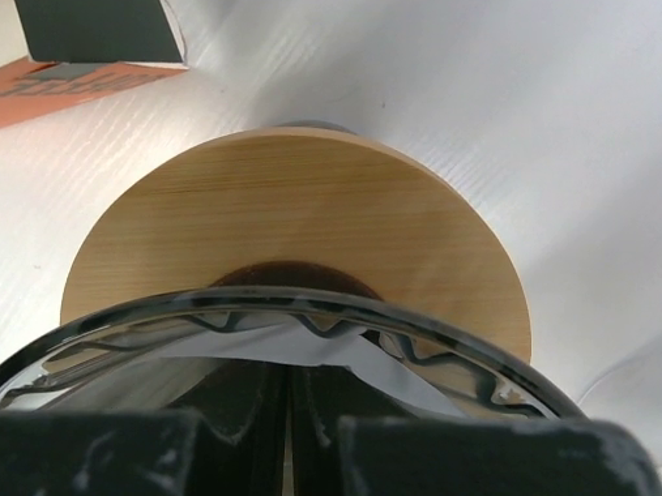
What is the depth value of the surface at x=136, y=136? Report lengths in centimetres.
24.2 centimetres.

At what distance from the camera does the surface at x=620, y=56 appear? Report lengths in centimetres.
23.1 centimetres.

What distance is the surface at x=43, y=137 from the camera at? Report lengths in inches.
9.5 inches.

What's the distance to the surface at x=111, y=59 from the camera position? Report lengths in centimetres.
14.6 centimetres.

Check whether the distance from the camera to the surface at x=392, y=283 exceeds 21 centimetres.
No.

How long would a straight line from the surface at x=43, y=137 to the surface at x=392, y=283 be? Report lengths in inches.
8.1 inches.

